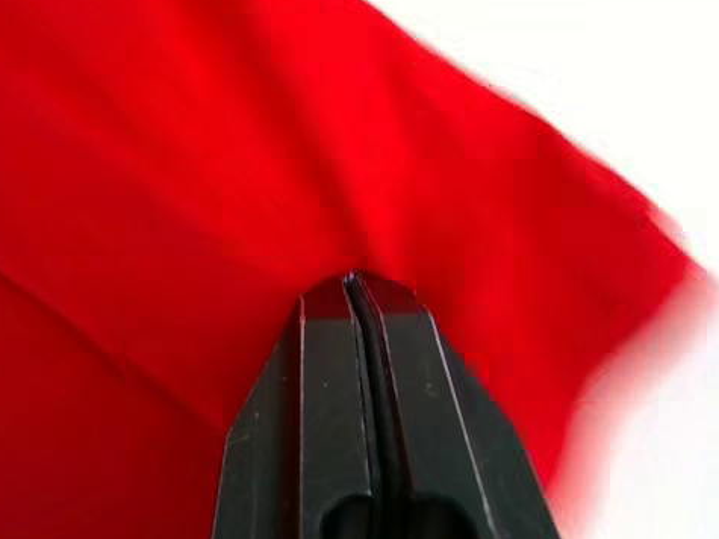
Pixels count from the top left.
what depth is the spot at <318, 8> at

104 mm

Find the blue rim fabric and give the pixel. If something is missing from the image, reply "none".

none

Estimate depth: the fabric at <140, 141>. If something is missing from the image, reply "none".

94 mm

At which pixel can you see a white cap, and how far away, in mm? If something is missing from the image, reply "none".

none

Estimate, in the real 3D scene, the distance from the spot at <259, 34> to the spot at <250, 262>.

40 mm

